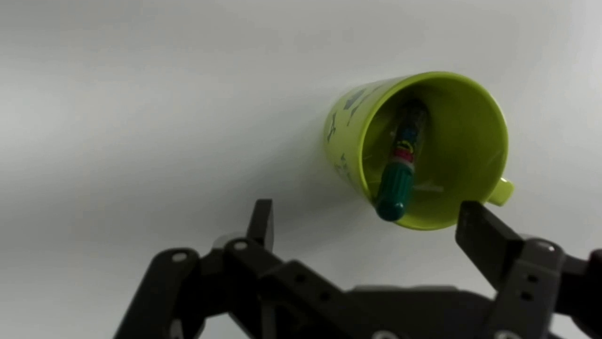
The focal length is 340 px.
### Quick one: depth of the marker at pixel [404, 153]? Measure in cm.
20

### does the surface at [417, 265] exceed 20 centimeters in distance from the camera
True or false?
True.

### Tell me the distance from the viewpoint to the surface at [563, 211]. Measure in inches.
12

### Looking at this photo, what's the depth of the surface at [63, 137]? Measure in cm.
25

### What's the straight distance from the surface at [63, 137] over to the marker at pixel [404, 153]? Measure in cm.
24

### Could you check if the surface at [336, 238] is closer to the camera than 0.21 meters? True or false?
False.

